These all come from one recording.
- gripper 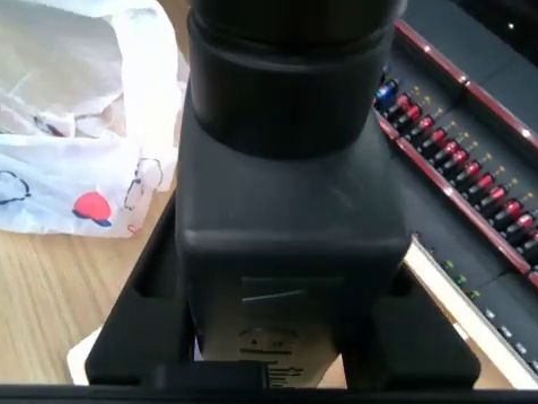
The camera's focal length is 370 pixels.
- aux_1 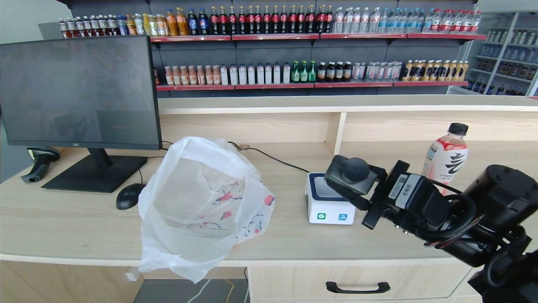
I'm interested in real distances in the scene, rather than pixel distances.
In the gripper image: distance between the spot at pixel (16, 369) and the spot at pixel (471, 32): 262 cm
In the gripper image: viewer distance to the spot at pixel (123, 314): 7 cm
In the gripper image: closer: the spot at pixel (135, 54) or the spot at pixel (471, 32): the spot at pixel (135, 54)
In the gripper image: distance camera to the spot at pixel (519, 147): 206 cm
